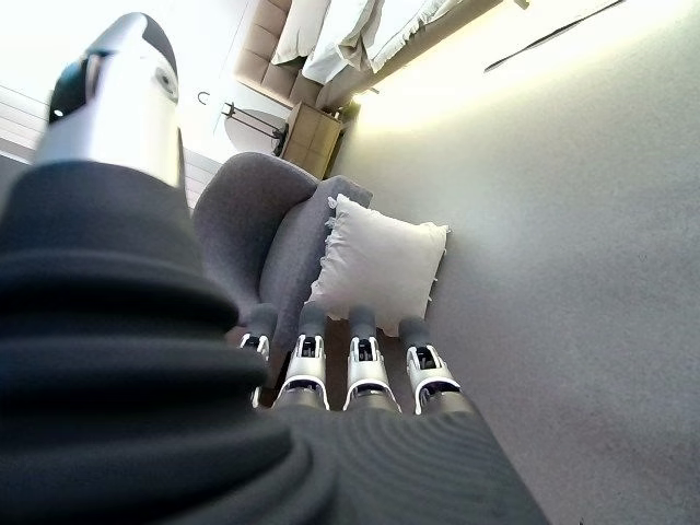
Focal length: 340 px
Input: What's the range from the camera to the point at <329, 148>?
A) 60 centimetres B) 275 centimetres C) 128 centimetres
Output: B
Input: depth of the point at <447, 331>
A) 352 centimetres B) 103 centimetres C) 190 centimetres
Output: B
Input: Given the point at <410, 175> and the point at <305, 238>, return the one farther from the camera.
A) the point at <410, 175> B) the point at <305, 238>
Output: A
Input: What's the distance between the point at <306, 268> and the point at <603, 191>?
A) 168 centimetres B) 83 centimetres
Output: B
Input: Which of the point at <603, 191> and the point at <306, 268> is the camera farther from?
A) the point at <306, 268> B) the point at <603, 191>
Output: A
